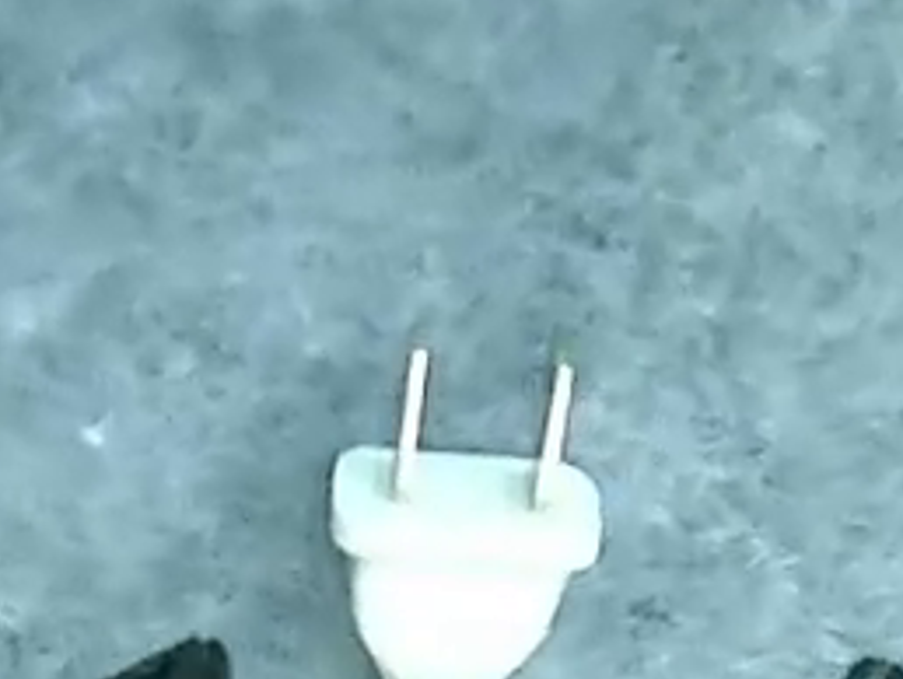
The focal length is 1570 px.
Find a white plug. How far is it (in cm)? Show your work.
Pixel: (463, 544)
Opposite edges: (354, 598), (596, 559)
Size in pixels = sqrt((596 - 354)^2 + (598 - 559)^2) = 245 px
Physical size ≈ 2.3 cm
Depth = focal length * physical size / size in pixels = 1570 * 2.3 / 245 = 14.7 cm
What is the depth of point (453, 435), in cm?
14.9
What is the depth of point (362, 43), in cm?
13.4
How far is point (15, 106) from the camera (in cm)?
13.6
